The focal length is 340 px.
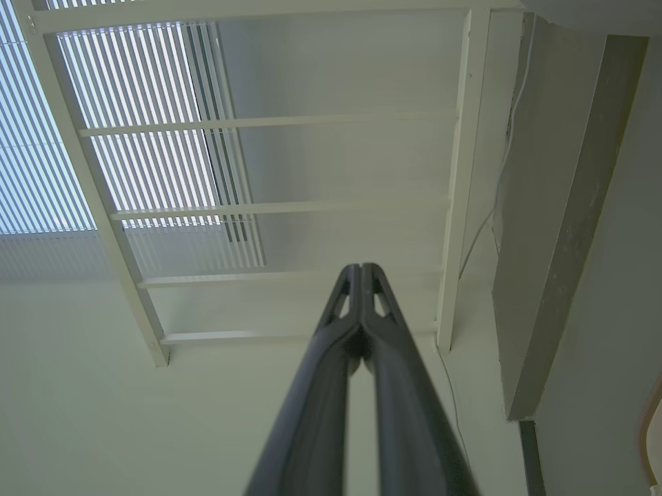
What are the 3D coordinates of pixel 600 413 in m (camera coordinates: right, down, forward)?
(0.543, 0.335, 0.630)

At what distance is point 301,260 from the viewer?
110.7 cm

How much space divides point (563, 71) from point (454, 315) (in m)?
0.673

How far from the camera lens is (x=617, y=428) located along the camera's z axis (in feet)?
1.919

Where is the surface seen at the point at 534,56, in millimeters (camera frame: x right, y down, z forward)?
(442, -417, 692)

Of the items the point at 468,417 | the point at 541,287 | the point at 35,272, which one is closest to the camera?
the point at 541,287

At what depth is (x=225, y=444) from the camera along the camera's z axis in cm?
93.0

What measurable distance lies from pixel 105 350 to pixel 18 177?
0.607 metres

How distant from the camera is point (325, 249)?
108.8 cm

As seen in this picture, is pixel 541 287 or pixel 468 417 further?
pixel 468 417

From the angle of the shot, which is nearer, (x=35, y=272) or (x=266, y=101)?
(x=266, y=101)

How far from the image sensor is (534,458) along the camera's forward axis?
874 millimetres

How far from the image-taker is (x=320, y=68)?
2.889ft

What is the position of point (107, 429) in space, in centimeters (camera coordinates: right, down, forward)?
(-63.4, 51.7, 96.8)

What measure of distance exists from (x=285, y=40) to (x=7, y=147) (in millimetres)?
902

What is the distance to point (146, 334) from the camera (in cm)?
96.6

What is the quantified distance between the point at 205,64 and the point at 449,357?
3.248 ft

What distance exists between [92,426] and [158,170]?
2.480ft

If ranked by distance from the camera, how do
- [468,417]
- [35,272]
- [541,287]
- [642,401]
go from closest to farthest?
[642,401] < [541,287] < [468,417] < [35,272]

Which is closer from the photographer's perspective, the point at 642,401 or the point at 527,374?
the point at 642,401

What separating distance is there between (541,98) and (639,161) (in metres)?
0.244

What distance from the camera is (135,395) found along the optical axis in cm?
99.4

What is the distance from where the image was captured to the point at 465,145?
692 millimetres
